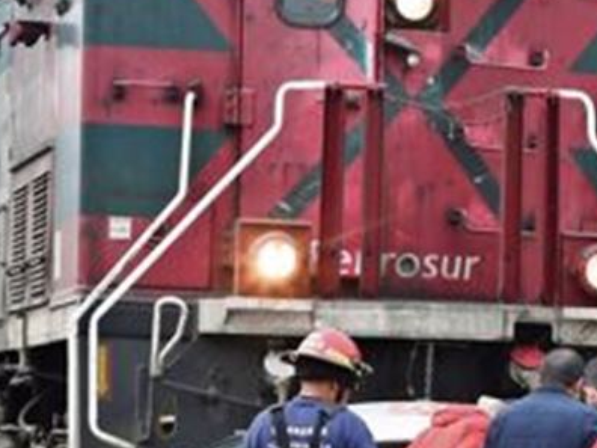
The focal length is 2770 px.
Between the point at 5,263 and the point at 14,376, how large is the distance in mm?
677

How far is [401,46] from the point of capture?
546 inches

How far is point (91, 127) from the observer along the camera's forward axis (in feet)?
44.9

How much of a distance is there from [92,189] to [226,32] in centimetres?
103

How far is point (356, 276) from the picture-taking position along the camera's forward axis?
13563 mm

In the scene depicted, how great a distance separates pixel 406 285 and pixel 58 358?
86.1 inches

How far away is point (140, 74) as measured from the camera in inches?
541

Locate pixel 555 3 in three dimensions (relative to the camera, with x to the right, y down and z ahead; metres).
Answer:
(1.32, -1.13, 14.19)

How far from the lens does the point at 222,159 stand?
544 inches

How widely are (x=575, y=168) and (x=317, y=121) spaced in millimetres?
1343

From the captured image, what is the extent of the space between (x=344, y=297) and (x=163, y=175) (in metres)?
1.10

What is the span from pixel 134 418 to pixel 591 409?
125 inches

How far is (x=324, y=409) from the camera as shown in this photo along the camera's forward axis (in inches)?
408

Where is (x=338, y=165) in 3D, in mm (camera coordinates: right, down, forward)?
(197, -290, 13693)

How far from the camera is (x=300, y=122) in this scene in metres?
13.8

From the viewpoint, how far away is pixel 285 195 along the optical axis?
1373cm

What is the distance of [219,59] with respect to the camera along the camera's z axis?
13831mm

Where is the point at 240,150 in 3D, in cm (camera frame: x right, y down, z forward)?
(-29, -37, 1380)
